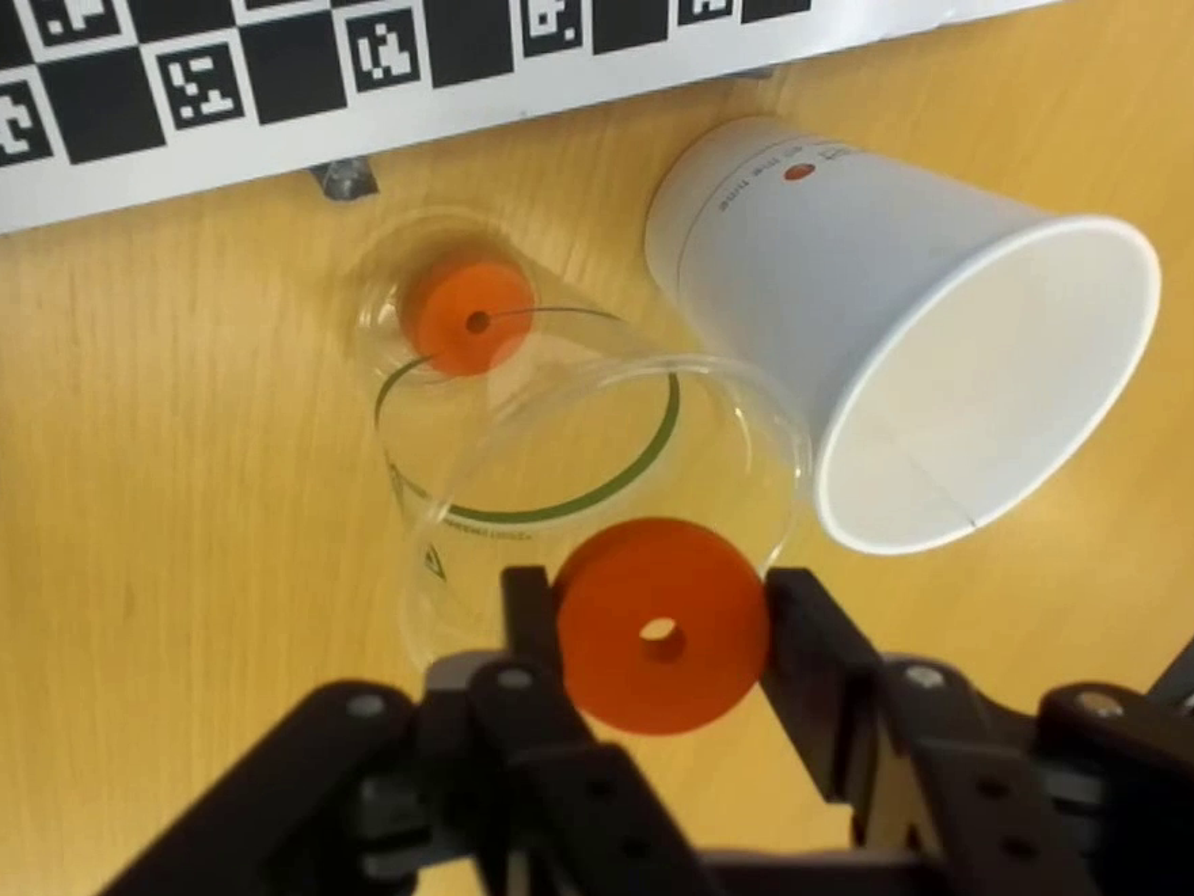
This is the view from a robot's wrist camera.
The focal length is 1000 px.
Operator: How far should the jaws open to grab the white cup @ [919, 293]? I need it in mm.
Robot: 113 mm
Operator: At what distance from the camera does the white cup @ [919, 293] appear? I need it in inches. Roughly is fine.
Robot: 8 in
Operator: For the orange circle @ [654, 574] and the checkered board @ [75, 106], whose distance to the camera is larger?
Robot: the checkered board
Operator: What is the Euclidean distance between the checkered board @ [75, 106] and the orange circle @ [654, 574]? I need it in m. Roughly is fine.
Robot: 0.15 m
